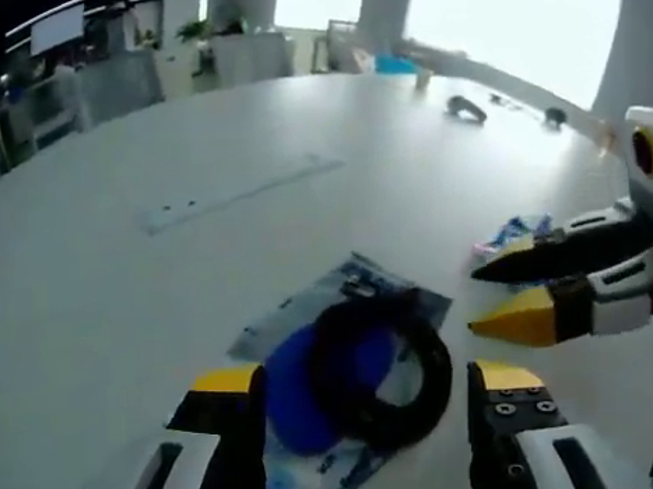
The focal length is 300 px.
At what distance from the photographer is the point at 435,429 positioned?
0.171 m

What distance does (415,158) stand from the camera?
1.593 ft

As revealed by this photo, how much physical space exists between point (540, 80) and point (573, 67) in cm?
30.7

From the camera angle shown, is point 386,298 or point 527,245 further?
point 386,298

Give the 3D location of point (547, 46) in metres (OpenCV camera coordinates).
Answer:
(1.541, -1.445, 1.326)

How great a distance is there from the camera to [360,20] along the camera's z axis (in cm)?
243.9

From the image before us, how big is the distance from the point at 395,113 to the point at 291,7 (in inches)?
149.83

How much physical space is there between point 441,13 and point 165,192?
2.670 meters

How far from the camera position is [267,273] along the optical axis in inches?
10.78

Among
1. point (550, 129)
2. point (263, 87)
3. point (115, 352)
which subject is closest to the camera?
point (115, 352)

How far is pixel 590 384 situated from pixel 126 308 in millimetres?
451

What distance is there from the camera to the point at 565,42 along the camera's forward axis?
1195 millimetres

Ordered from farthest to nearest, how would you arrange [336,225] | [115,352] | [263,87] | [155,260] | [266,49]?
1. [266,49]
2. [263,87]
3. [336,225]
4. [155,260]
5. [115,352]

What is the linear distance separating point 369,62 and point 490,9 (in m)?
1.251

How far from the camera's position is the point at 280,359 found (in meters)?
0.196

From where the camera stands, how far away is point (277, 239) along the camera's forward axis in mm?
308

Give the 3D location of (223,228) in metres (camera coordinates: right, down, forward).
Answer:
(-0.115, -0.017, 0.316)

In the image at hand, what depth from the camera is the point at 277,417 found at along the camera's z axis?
0.545 feet

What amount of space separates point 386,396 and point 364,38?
7.141 ft

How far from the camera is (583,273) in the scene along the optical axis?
0.137 meters

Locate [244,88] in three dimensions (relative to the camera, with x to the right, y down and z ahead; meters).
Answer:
(-0.256, -0.460, 0.775)

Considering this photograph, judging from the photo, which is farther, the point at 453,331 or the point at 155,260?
the point at 155,260

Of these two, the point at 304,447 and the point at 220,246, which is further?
the point at 220,246
